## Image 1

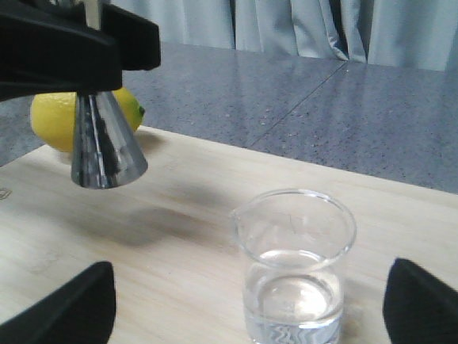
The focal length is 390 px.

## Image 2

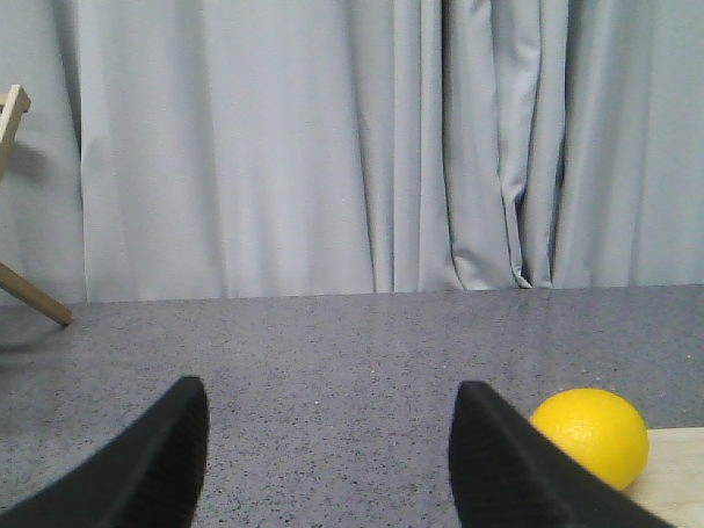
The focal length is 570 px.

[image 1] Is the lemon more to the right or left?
Left.
